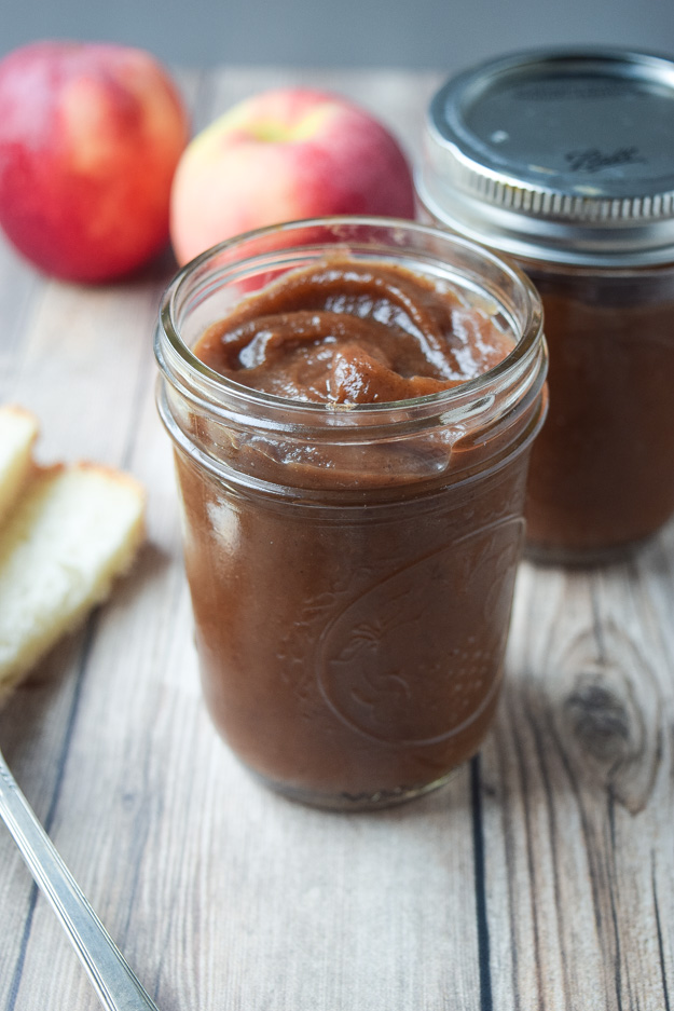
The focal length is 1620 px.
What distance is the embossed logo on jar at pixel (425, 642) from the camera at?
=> Around 31 cm
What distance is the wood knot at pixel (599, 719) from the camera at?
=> Around 36 cm
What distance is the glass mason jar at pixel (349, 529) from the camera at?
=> Around 29 cm
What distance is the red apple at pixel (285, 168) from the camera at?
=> Around 44 cm
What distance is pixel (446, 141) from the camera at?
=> Around 37 cm
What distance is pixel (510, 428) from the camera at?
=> Around 30 cm
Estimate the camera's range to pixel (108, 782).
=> Around 34 cm
